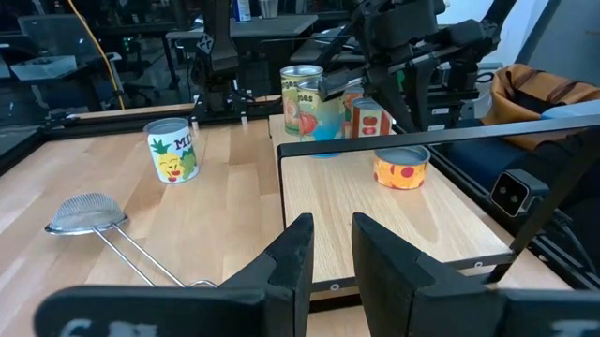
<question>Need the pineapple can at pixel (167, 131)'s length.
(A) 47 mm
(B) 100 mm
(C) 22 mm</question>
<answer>B</answer>
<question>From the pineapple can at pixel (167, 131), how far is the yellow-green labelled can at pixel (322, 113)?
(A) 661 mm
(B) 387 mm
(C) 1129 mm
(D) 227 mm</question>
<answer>D</answer>
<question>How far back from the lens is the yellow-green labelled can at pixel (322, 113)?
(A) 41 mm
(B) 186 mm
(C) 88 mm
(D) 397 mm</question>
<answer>D</answer>
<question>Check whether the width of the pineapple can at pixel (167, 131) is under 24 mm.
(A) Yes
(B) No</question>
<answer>B</answer>
